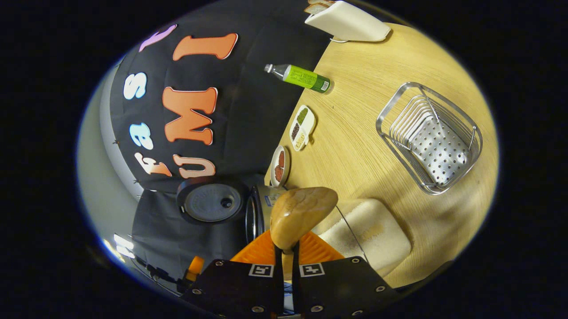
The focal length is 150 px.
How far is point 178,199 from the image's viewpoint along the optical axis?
11.81 inches

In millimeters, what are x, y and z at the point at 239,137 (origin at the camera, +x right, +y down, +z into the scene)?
(-249, -158, 745)

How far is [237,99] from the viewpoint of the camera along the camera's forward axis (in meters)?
0.570

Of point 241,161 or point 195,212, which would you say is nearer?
point 195,212

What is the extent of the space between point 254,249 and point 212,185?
1.077 feet

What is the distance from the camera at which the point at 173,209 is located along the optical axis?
838 mm

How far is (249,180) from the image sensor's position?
103.3 cm

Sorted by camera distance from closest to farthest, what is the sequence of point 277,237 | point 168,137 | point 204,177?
point 277,237
point 204,177
point 168,137

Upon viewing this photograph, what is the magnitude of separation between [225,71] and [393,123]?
627 mm

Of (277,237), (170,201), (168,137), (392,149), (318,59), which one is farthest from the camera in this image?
(170,201)

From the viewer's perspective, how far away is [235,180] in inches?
15.36

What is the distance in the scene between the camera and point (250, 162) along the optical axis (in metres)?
0.914

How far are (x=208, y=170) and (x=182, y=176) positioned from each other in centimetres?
25.4

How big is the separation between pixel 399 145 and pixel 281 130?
2.102 ft

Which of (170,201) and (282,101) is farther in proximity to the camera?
(170,201)

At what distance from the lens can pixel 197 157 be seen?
77.5cm

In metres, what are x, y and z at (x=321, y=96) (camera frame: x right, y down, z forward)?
(0.125, -0.259, 0.430)

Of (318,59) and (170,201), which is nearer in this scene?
(318,59)

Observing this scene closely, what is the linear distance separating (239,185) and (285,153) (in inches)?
10.54

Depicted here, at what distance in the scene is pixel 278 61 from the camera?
1.482 ft

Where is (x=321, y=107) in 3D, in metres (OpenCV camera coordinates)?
(0.120, -0.208, 0.429)

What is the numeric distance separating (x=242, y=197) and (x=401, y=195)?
0.418 metres

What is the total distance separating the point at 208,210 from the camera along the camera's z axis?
0.400 metres
